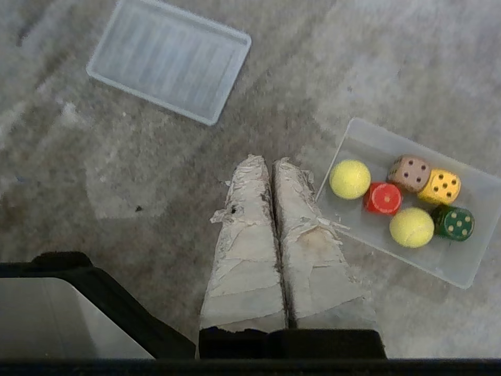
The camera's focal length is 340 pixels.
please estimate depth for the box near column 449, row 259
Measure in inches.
22.1 in.
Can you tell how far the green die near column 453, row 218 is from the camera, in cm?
52.9 cm.
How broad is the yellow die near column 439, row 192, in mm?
52 mm.
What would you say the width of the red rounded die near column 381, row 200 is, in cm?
5.8 cm.
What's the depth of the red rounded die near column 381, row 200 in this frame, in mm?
541 mm.
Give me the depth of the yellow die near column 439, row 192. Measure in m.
0.535 m.
